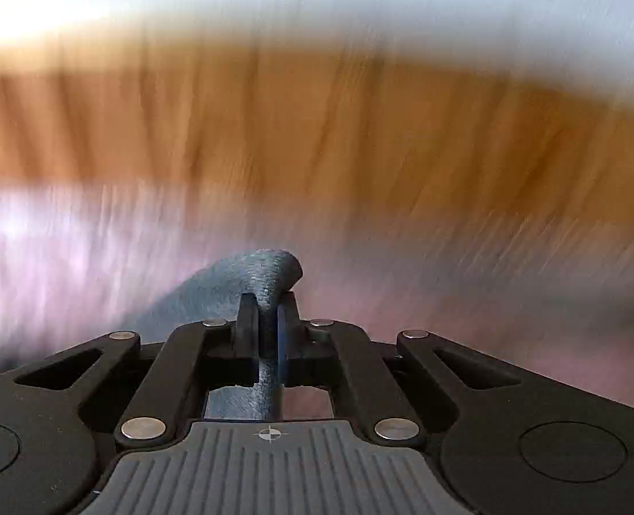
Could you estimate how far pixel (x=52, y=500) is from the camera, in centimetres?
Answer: 4.1 centimetres
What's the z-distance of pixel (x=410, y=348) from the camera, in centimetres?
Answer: 9.1 centimetres
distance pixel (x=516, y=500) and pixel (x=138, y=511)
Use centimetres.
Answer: 4.9 centimetres
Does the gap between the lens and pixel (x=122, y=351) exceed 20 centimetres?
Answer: No
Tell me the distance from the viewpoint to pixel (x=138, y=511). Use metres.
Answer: 0.043 metres
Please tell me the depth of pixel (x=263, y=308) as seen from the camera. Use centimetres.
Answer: 11.9 centimetres
